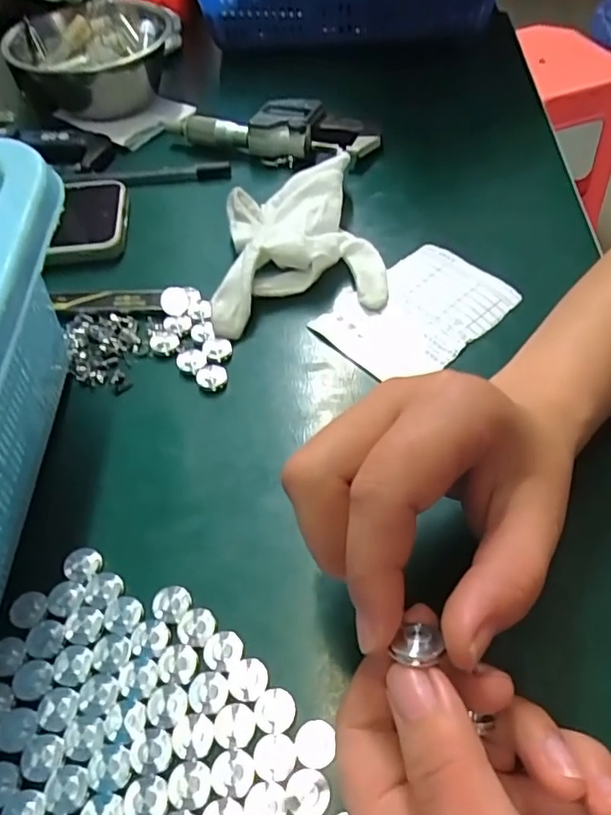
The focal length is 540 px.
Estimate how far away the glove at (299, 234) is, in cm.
32.5
